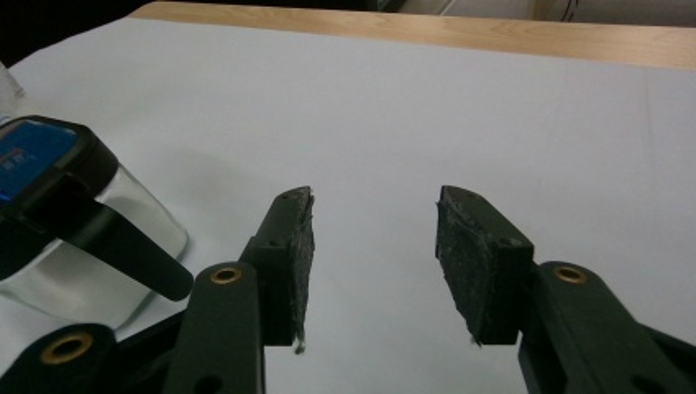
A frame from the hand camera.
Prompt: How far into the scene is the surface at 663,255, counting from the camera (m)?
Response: 0.157

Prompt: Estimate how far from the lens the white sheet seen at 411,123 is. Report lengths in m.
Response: 0.247

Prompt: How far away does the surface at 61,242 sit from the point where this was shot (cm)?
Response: 14.8

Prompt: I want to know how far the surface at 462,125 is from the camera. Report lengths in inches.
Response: 9.2

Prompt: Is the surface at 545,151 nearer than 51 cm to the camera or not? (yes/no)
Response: yes

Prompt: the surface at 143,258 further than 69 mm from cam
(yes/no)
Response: yes

